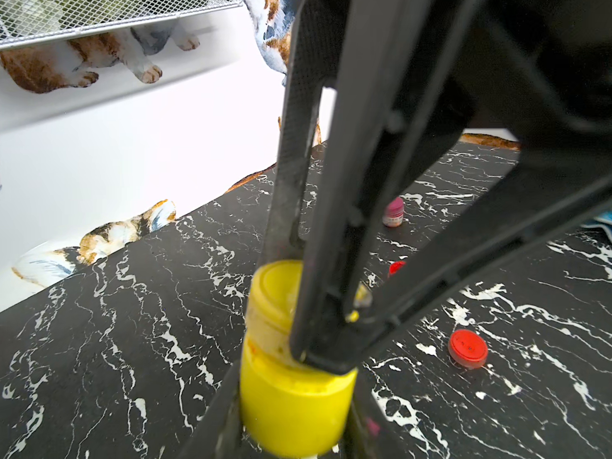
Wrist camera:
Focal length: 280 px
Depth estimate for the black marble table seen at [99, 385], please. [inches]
It's roughly 12.6 in from the lens.
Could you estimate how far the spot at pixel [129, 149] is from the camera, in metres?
Close to 0.527 m.
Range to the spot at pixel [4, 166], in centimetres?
Roughly 42.3 cm from the viewpoint.
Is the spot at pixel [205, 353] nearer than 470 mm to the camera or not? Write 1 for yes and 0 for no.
1
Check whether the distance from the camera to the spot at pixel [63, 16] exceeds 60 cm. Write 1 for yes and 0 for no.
0
